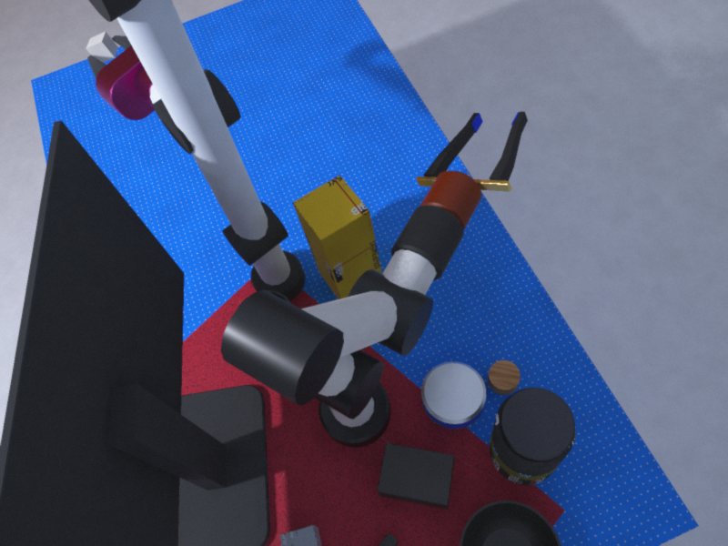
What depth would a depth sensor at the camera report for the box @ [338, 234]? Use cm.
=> 76.0 cm, roughly.
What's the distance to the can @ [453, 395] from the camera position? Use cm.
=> Its depth is about 79.9 cm.
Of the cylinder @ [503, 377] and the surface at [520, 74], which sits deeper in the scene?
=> I'd go with the surface at [520, 74].
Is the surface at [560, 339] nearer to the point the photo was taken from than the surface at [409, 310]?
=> No
